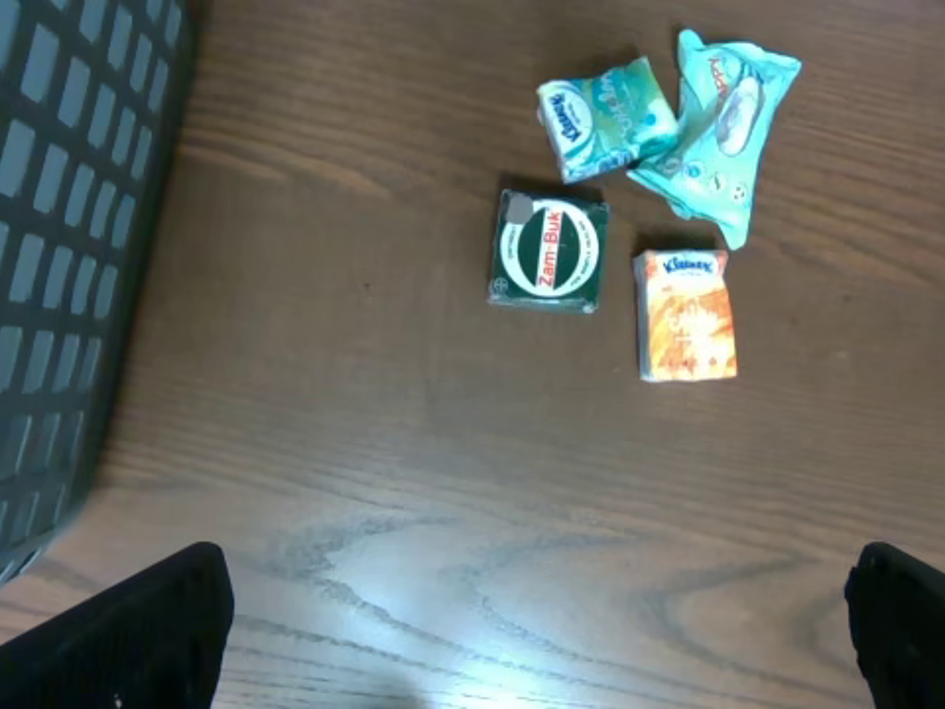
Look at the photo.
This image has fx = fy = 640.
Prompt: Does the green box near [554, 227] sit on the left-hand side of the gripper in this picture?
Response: no

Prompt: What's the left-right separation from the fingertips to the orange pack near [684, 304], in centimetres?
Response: right: 8.3 centimetres

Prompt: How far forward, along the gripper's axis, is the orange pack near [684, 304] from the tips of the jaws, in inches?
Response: 10.3 inches

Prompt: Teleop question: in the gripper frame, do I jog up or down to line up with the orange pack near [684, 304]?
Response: down

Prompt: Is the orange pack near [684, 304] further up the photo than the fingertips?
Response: yes

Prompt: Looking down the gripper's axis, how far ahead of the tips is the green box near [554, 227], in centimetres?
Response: 28.6 centimetres

